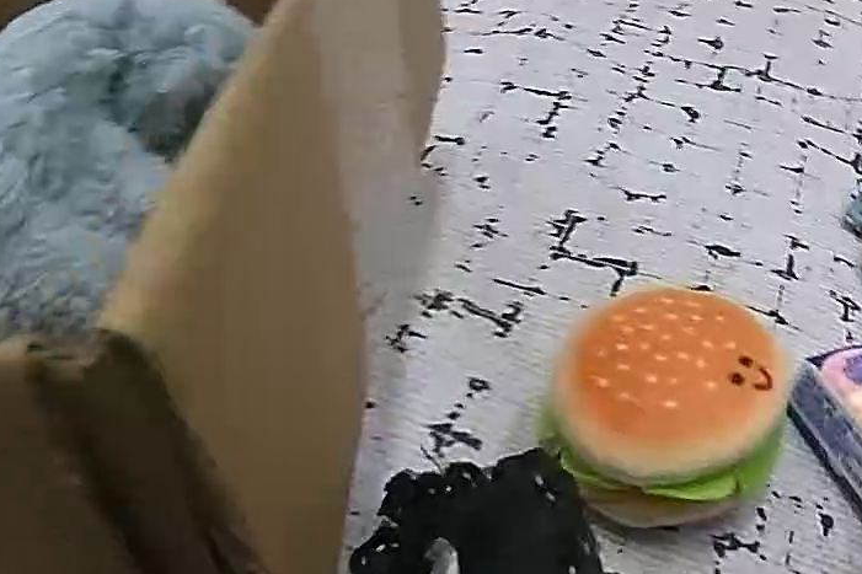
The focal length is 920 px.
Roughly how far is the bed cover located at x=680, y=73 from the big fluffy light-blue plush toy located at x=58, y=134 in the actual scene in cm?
25.3 cm
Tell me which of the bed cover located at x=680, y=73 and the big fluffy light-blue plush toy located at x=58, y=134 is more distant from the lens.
the bed cover
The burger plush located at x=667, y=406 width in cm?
4.7 cm
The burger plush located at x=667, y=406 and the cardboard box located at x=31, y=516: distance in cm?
11.9 cm
